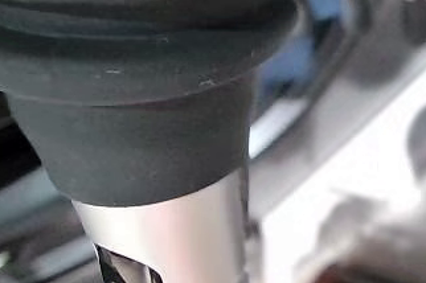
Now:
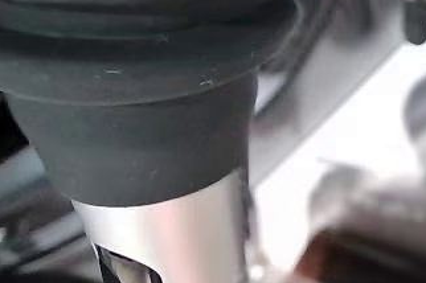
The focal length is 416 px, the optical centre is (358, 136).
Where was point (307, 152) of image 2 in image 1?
[318, 182]
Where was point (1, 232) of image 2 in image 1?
[4, 256]
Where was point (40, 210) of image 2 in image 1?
[46, 235]
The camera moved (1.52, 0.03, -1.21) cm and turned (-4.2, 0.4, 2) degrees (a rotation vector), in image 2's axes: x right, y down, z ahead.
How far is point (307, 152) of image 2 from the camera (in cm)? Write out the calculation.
Match in image 1: (318, 182)
Lens distortion: small
Corrected for the turn = (318, 182) rotated by (4.2, -0.4, -2) degrees = (316, 153)
Shift in x = 316 - 307 = 9 px, too small to triangulate
Depth ≈ 64.7 cm
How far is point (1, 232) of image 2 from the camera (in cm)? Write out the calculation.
Match in image 1: (4, 256)
Lens distortion: small
Corrected for the turn = (4, 256) rotated by (4.2, -0.4, -2) degrees = (10, 236)
Shift in x = 10 - 1 = 9 px, too small to triangulate
Depth ≈ 28.8 cm
